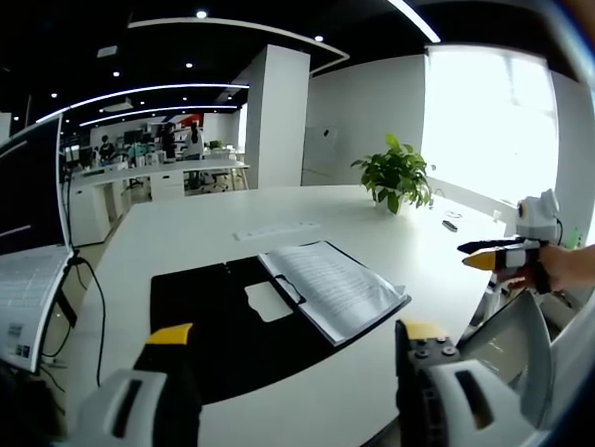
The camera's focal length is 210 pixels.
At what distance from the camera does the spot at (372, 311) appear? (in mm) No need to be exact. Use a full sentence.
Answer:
The distance from the camera to the spot at (372, 311) is 345 millimetres.
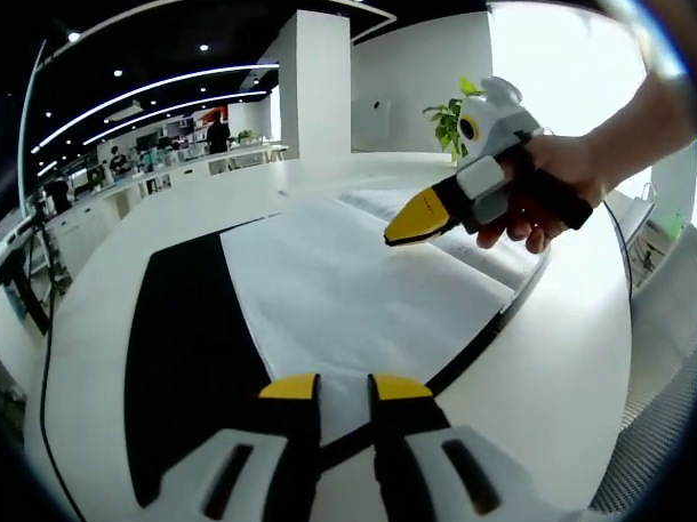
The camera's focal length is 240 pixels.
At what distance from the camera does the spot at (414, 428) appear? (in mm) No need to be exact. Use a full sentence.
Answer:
The distance from the camera to the spot at (414, 428) is 63 millimetres.
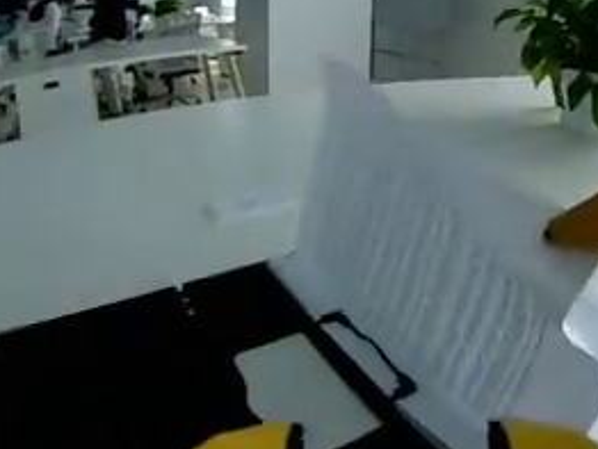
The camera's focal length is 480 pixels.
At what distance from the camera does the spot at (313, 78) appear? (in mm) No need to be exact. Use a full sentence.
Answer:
The distance from the camera to the spot at (313, 78) is 2982 millimetres.
